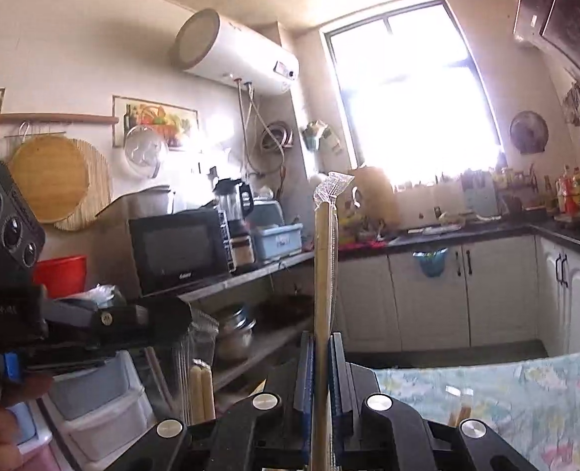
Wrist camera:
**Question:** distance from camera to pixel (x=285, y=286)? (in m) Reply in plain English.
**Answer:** Pixel (x=285, y=286) sits 1.96 m from the camera.

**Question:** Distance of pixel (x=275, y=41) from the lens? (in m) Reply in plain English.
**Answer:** From where the picture was taken, pixel (x=275, y=41) is about 2.13 m away.

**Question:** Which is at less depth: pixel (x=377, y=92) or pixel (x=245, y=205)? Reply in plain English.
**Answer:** Comparing pixel (x=377, y=92) with pixel (x=245, y=205), the nearer to the camera is pixel (x=245, y=205).

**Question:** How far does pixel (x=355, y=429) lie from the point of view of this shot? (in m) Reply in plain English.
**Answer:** Pixel (x=355, y=429) is at a depth of 0.07 m.

